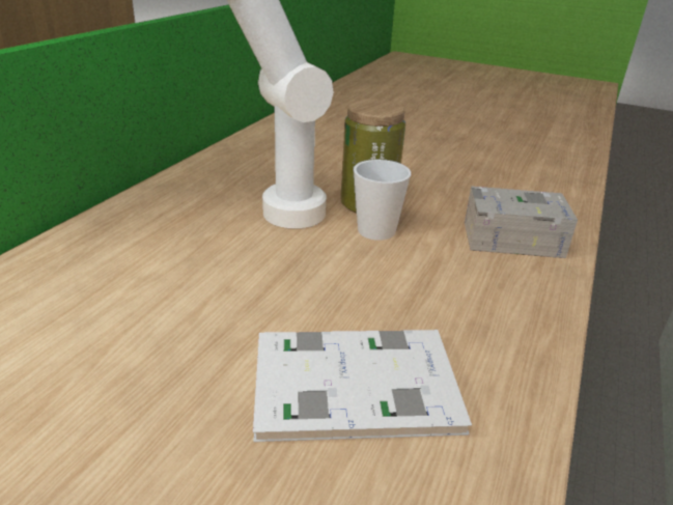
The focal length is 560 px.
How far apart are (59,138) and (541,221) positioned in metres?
0.629

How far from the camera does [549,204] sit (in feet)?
2.397

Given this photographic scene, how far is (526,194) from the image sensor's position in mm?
755

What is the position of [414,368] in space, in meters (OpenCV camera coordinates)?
(0.073, 0.109, 0.526)

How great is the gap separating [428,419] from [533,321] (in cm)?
20.7

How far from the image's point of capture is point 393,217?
28.86 inches

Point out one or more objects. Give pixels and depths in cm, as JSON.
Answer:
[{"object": "box", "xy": [519, 222], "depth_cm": 70.9}, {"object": "cup", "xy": [380, 197], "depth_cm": 70.7}, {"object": "jar", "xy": [369, 139], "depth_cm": 74.2}, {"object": "book", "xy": [356, 387], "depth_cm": 50.2}]

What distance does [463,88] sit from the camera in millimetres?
1416

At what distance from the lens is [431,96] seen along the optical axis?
4.398 feet

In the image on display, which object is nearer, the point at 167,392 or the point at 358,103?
the point at 167,392

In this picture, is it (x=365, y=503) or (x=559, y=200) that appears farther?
(x=559, y=200)

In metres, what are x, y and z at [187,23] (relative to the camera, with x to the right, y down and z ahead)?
(-0.237, -0.364, 0.884)

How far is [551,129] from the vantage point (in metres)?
1.176

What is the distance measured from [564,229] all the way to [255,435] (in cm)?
46.8

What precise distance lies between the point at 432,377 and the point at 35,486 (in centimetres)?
33.4

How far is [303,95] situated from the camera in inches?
26.46

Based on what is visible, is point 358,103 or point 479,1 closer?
point 358,103

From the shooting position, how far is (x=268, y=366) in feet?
1.704
